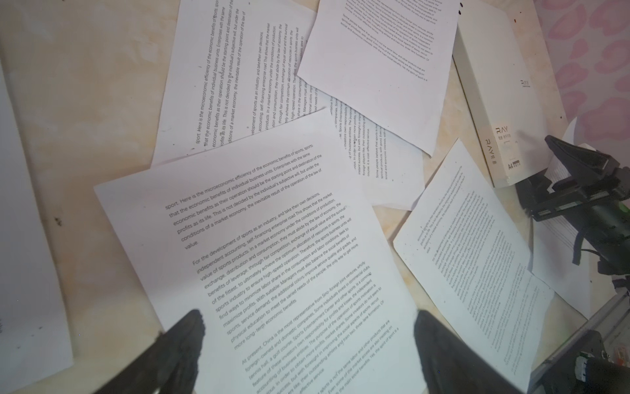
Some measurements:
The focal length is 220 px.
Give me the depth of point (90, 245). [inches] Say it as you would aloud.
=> six inches
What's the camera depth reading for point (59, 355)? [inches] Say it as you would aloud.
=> five inches
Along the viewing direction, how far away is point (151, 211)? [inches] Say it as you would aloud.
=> six inches
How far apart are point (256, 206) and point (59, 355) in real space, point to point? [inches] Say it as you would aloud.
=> six inches
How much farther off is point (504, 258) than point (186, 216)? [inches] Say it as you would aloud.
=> six inches
